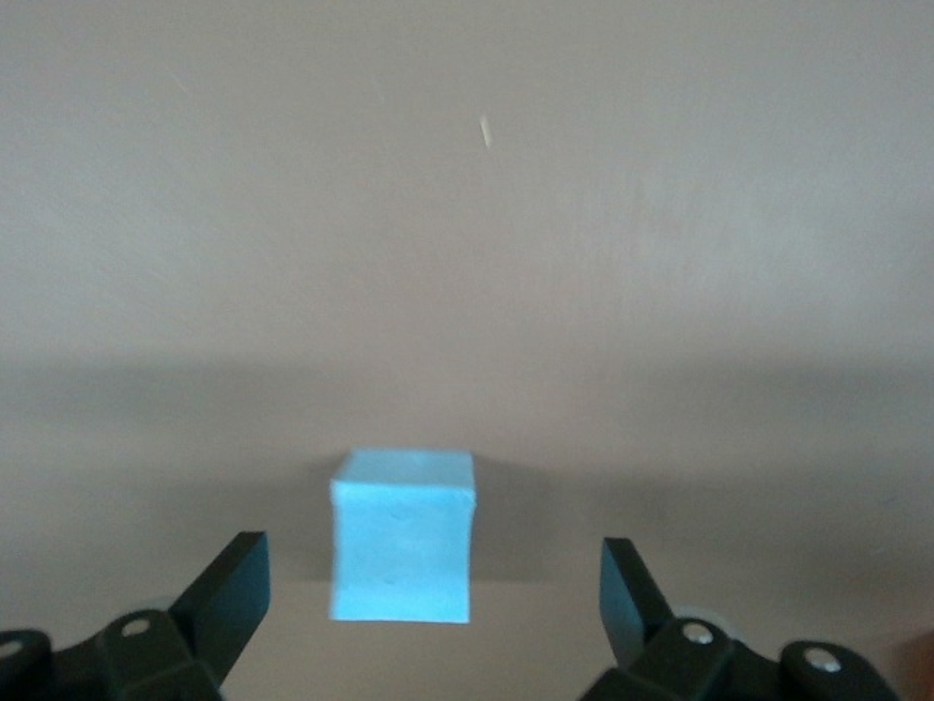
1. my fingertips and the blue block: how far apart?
About 7.7 centimetres
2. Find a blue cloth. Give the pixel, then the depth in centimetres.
Blue cloth not visible
